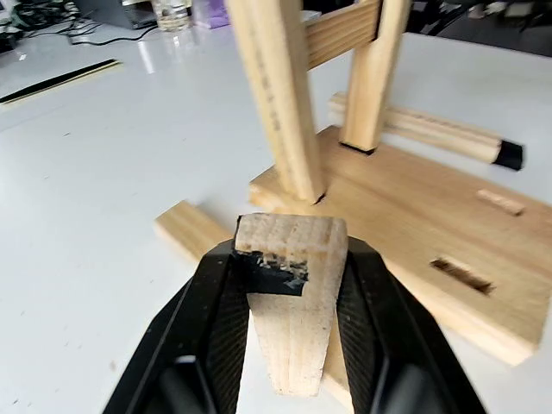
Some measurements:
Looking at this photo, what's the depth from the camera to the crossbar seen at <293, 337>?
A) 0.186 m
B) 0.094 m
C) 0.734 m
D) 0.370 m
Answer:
B)
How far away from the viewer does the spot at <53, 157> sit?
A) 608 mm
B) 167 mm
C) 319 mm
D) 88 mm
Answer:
C)
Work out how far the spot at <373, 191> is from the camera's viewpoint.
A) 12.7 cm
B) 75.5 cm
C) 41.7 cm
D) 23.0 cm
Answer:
D)
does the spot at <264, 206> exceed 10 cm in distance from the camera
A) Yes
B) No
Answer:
A)
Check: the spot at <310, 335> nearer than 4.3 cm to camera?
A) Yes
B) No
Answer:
B)
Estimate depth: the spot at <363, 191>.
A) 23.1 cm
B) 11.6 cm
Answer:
A)
